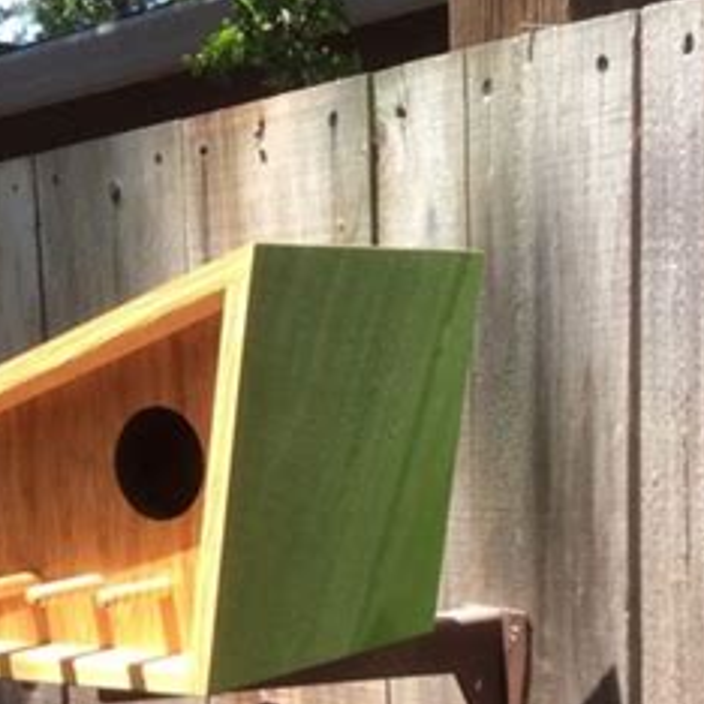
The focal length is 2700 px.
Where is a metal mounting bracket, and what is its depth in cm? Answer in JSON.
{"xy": [455, 654], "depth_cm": 153.1}
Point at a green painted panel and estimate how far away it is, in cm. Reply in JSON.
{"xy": [341, 455], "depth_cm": 146.0}
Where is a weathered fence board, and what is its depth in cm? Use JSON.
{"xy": [567, 567], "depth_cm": 151.2}
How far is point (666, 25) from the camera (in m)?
1.427
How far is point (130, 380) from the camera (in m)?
1.530
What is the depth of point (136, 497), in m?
1.550
